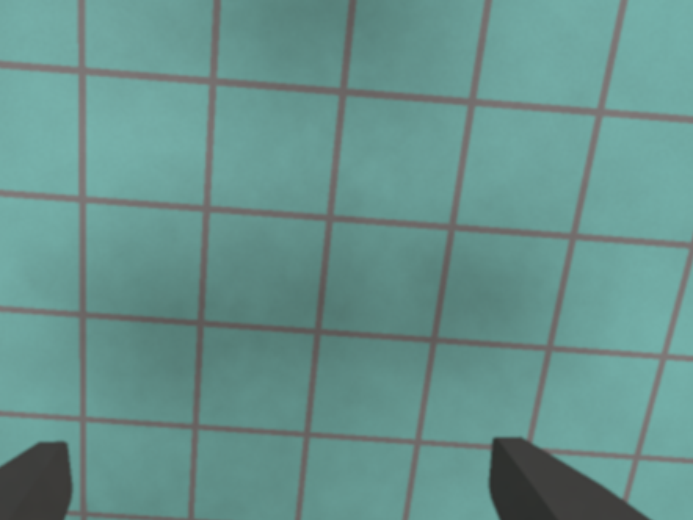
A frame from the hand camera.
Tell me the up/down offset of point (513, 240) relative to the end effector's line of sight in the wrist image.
Shift 0.7 in up to line up.
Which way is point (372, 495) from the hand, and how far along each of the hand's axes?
I'd say 1.3 in to the right, 2.9 in down and 3.6 in forward.
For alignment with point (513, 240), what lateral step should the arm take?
About 2.8 in to the right, I think.
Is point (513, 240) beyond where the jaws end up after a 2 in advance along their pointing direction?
Yes
